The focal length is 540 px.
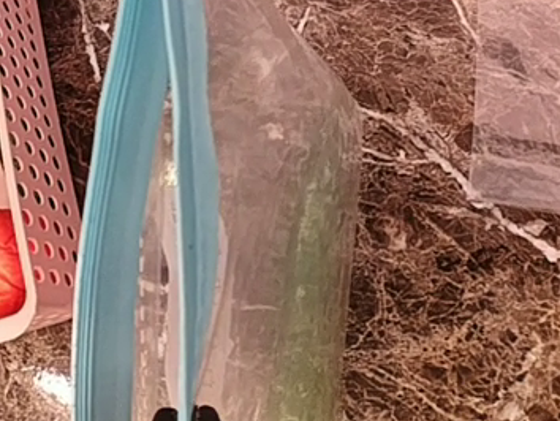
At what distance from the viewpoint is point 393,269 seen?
11.04 inches

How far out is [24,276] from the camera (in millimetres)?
229

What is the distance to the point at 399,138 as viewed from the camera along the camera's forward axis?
0.958 ft

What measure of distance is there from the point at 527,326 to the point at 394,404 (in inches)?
3.11

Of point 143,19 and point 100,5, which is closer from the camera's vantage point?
point 143,19

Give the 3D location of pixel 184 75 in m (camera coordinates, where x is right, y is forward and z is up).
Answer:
(-0.015, 0.081, 0.021)

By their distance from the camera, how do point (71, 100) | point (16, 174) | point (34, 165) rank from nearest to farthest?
point (16, 174) → point (34, 165) → point (71, 100)

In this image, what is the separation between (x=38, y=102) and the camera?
0.30 meters

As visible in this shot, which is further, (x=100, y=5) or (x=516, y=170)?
(x=100, y=5)

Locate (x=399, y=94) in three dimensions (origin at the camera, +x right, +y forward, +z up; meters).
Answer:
(0.068, 0.296, 0.064)

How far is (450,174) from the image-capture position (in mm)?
284

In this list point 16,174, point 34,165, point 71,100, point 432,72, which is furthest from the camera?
point 71,100

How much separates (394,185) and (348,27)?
99 millimetres

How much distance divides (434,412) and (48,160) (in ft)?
0.83

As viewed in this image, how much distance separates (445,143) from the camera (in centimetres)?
28.7

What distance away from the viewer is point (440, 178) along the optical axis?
0.933 feet

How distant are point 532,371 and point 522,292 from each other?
4.2 cm

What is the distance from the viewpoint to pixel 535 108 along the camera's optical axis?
281 mm

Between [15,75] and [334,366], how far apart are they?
0.24 m

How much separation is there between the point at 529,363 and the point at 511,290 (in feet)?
0.13

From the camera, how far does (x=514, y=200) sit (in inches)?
10.82

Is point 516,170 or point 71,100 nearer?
point 516,170

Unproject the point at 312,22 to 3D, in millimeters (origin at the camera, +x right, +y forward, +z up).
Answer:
(22, 314, 112)
